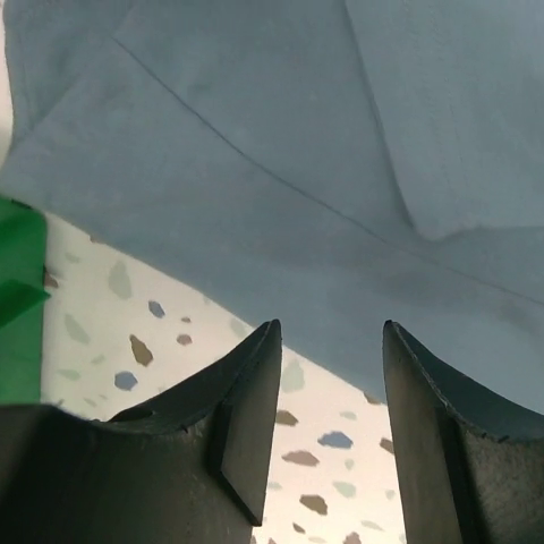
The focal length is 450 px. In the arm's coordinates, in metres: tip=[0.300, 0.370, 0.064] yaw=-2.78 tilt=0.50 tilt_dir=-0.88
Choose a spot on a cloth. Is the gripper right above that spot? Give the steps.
Cloth: pixel (209, 135)
Going straight down, the gripper lands at: (352, 276)
Gap right in the picture ≈ -0.057 m
Gap up in the picture ≈ 0.058 m
Picture right, in the arm's axes = (cos(yaw), sin(yaw)) = (cos(-2.78), sin(-2.78)) = (-0.935, -0.354)
Picture up, in the arm's axes = (-sin(yaw), cos(yaw)) = (0.354, -0.935)
Move = gap right * picture right + gap up * picture up = -0.057 * (-0.935, -0.354) + 0.058 * (0.354, -0.935) = (0.074, -0.034) m
New position = tip + move = (0.300, 0.370) + (0.074, -0.034) = (0.374, 0.336) m
Distance to move = sqrt(0.074^2 + (-0.034)^2) = 0.081 m
Lined up (within 0.02 m)? 0.081 >= 0.02, so no
